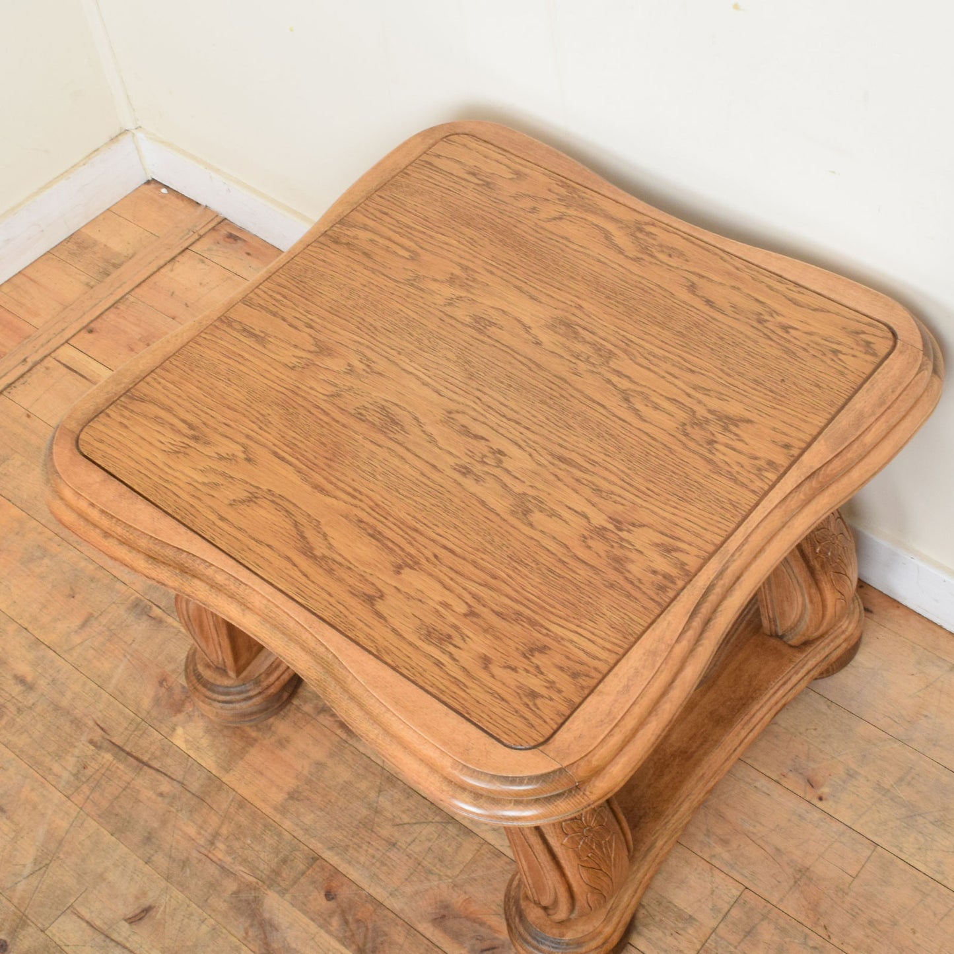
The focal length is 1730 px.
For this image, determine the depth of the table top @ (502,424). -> Its depth is about 5.5 feet.
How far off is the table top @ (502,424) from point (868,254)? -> approx 1.4 feet
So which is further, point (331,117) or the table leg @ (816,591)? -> Point (331,117) is further away.
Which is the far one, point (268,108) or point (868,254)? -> It would be point (268,108).
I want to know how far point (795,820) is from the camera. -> I'd say 6.3 feet.
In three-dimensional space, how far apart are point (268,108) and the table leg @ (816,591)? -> About 3.2 feet.
